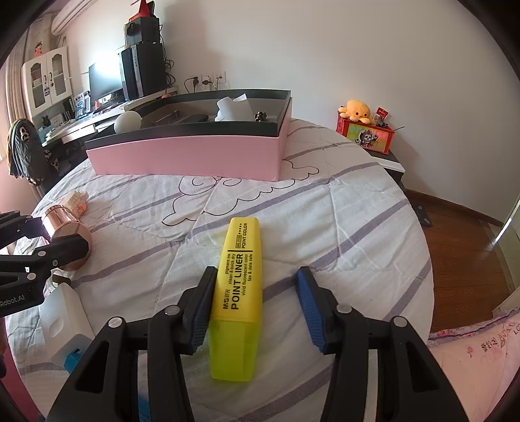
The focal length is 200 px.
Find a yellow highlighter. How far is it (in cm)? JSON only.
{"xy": [235, 321], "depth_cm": 8.1}
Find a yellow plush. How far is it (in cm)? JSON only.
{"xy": [356, 110], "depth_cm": 86.4}
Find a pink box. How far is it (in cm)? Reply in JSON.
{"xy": [224, 155], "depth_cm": 18.3}
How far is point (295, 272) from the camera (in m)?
0.117
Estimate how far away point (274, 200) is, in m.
0.168
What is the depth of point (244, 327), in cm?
8.0
